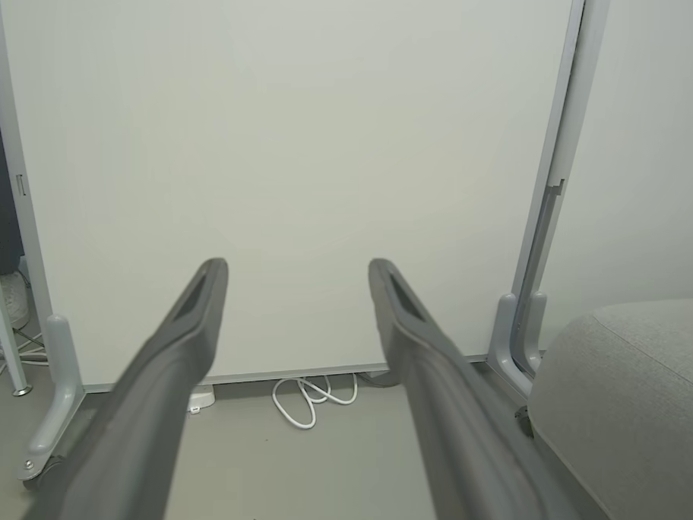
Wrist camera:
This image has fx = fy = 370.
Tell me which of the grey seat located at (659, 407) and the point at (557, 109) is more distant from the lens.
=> Looks like the point at (557, 109).
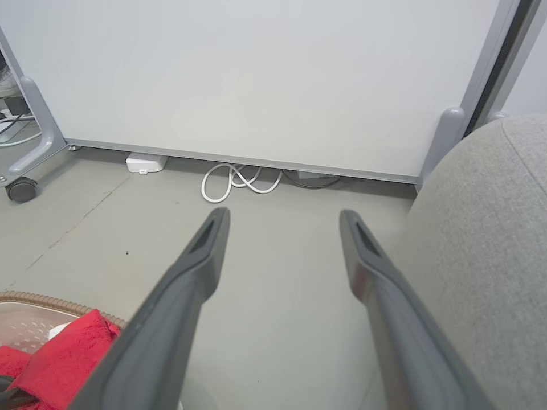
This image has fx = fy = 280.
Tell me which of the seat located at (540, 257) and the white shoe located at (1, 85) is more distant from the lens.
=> Looks like the white shoe.
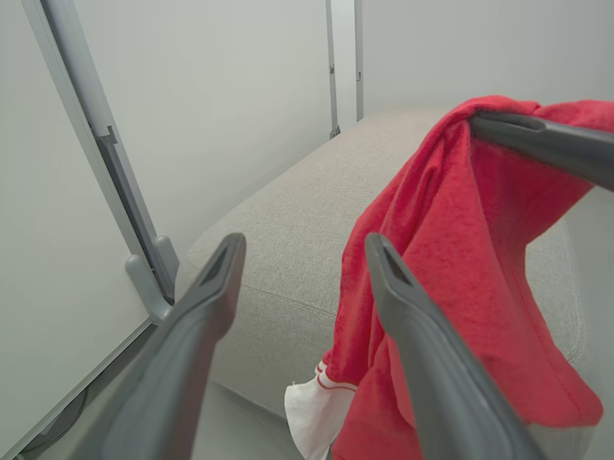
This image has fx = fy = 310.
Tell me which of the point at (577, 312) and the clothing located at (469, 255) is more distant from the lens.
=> Looks like the point at (577, 312).
